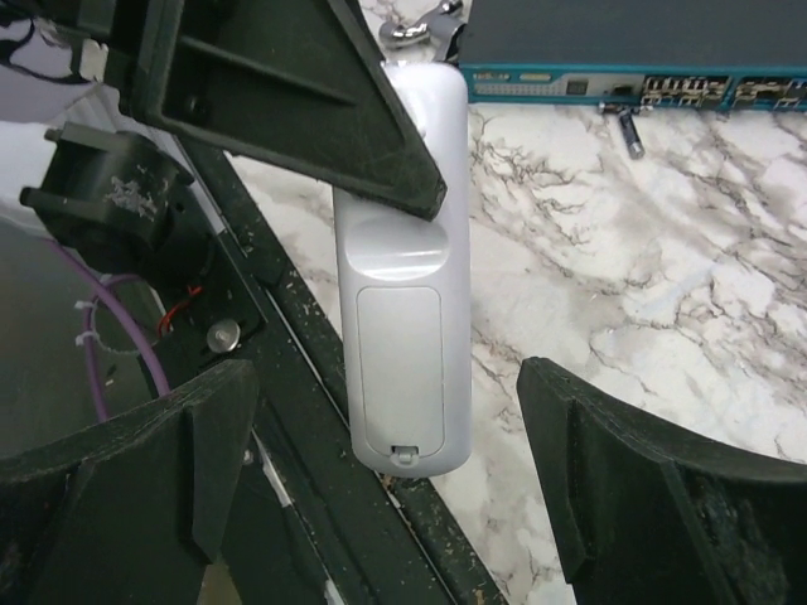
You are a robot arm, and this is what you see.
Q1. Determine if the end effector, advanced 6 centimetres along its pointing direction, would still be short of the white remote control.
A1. nope

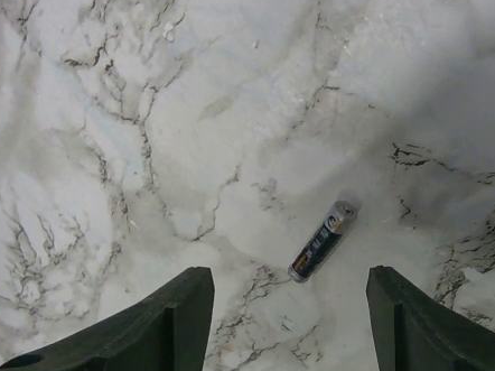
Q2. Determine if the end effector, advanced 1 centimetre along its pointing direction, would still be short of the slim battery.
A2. yep

